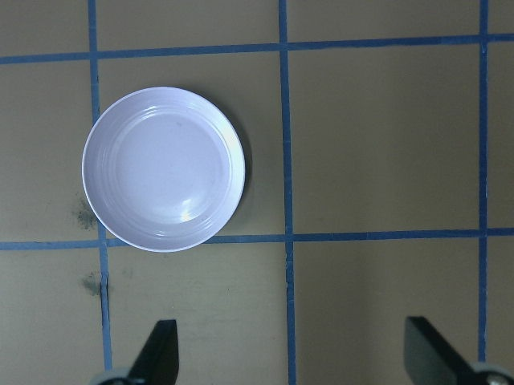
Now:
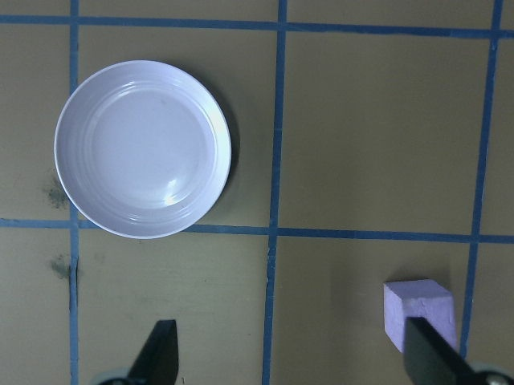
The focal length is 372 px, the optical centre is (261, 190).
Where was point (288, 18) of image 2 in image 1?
[289, 39]
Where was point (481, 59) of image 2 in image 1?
[473, 63]
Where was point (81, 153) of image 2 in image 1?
[106, 176]
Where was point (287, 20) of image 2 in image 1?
[288, 40]
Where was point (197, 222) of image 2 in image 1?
[217, 233]
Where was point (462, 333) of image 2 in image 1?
[479, 325]
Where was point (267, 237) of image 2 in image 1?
[283, 243]
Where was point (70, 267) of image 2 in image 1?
[100, 284]
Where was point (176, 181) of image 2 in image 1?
[195, 196]
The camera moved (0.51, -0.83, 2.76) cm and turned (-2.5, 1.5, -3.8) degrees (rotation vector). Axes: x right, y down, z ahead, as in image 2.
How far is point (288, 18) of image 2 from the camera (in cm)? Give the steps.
In image 1: (289, 39)
Lens distortion: small
With the camera's turn undone = (289, 39) rotated by (2.5, -1.5, 3.8) degrees = (290, 22)
Shift in y = 22 - 18 = 4 px, too small to triangulate
Depth by eye ≈ 42.9 cm
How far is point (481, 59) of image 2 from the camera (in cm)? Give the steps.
In image 1: (473, 63)
Lens distortion: small
With the camera's turn undone = (473, 63) rotated by (2.5, -1.5, 3.8) degrees = (472, 61)
Shift in x = 472 - 481 = -9 px, too small to triangulate
Depth by eye ≈ 42.8 cm
